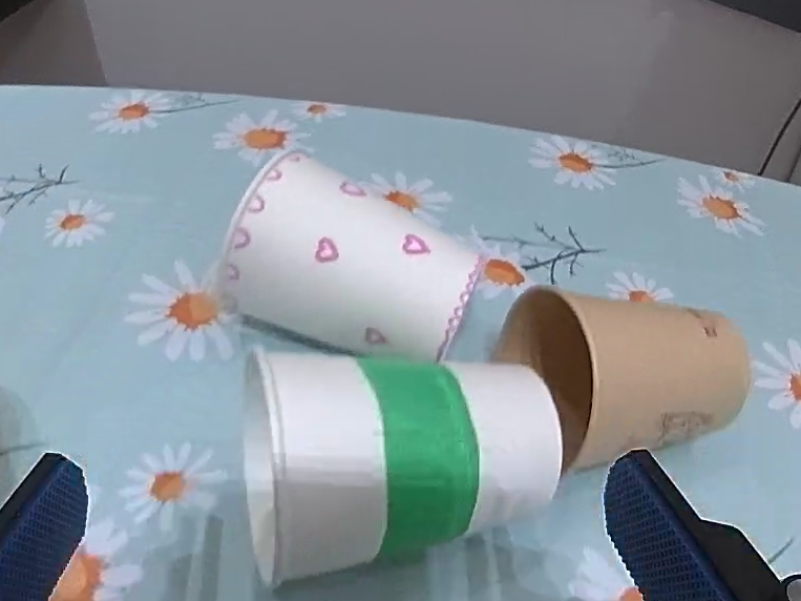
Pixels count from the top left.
[INFO] true length of the heart-print cup @ [330, 264]: 9 cm
[INFO] the heart-print cup @ [330, 264] depth (from camera): 23 cm
[INFO] the heart-print cup @ [330, 264] width estimate: 6 cm
[INFO] depth of the brown cup @ [633, 373]: 19 cm
